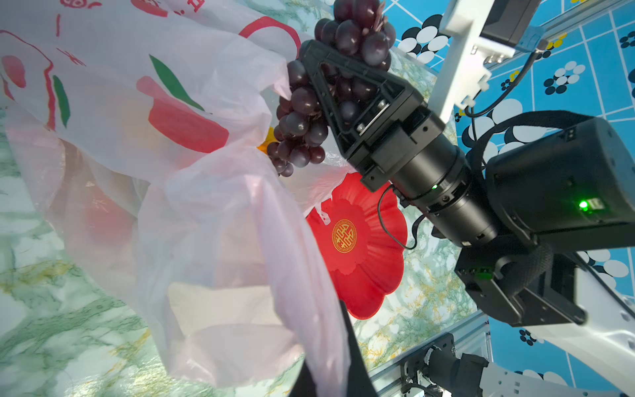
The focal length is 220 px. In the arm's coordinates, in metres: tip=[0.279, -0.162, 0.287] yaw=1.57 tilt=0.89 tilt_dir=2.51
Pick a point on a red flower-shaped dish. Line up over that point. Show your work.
Red flower-shaped dish: pixel (362, 255)
Spot straight below the gripper: (214, 260)
Gap right in the image ≈ 0.276 m
Gap up in the image ≈ -0.005 m (measured in the arm's xy plane; from this camera angle, the point appears above the landing spot)
Image right, in the arm's axes = (cos(yaw), sin(yaw)) = (cos(1.57), sin(1.57)) = (0.001, 1.000)
Image up, in the arm's axes = (-sin(yaw), cos(yaw)) = (-1.000, 0.001)
Move = gap right * image right + gap up * image up = 0.276 * (0.001, 1.000) + (-0.005) * (-1.000, 0.001) = (0.005, 0.276) m
Goal = tip + move = (0.279, -0.162) + (0.005, 0.276) = (0.284, 0.114) m
Distance to move = sqrt(0.005^2 + 0.276^2) = 0.276 m
Already lined up (within 0.02 m)? 0.276 >= 0.02, so no
